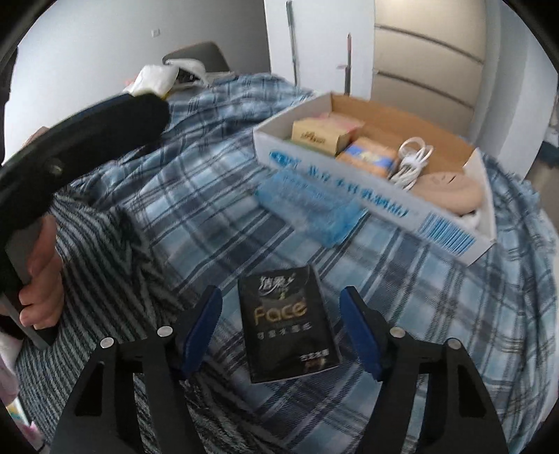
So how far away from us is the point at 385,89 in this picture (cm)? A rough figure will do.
About 75 cm.
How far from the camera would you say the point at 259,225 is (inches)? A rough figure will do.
Approximately 7 in.
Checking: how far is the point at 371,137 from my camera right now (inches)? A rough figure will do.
10 in or so.
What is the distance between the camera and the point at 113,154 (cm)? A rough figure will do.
About 5 cm.
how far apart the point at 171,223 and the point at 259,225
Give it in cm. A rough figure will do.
My estimate is 9 cm.
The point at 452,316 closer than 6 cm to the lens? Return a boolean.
False
